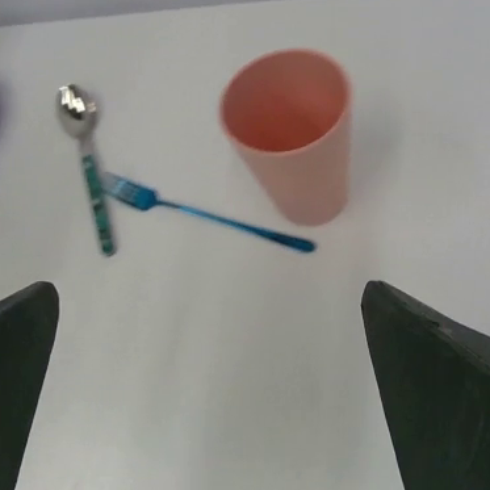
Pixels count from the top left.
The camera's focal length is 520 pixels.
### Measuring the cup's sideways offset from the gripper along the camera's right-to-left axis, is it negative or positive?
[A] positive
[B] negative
[B]

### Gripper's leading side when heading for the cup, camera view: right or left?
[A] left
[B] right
[B]

